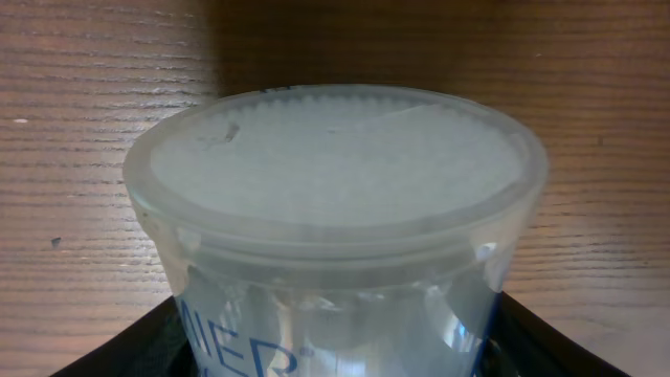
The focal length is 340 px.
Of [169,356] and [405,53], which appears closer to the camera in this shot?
[169,356]

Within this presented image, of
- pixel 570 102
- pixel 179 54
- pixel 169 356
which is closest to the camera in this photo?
pixel 169 356

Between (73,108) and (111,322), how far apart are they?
0.089 meters

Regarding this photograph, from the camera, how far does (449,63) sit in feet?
0.358

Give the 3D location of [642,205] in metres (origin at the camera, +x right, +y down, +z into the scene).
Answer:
(0.136, 0.008, 0.147)

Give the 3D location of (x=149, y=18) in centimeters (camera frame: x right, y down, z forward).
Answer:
(-5.1, -4.7, 9.4)

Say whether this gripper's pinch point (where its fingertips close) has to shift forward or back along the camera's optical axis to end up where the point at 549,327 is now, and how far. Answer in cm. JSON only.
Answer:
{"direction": "back", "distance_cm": 2.3}

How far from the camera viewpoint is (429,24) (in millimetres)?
103

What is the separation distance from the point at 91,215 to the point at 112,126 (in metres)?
0.035

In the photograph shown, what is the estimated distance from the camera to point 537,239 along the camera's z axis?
148 millimetres

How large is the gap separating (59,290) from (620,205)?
0.233 m

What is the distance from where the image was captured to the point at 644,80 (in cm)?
12.0

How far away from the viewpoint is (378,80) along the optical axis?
0.109 m

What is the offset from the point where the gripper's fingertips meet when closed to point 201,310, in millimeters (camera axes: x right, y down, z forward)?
(-28, -8, -21)

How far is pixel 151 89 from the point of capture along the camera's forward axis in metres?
0.102

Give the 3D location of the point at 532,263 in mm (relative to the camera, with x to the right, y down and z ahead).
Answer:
(92, 35, 154)

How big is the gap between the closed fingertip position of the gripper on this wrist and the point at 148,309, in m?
0.089

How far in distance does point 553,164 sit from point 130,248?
0.164 metres

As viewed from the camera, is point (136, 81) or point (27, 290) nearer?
point (136, 81)

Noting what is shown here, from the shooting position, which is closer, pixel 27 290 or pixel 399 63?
pixel 399 63

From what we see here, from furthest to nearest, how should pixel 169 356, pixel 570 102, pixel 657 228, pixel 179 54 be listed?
1. pixel 657 228
2. pixel 570 102
3. pixel 179 54
4. pixel 169 356

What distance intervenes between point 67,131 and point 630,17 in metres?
0.183

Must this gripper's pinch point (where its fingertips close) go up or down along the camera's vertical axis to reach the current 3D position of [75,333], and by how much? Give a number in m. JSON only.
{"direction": "down", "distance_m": 0.026}

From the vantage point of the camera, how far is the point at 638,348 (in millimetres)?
195

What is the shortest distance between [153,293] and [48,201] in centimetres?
5.0

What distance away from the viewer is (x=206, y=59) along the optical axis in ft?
0.328

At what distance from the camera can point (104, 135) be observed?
0.348ft
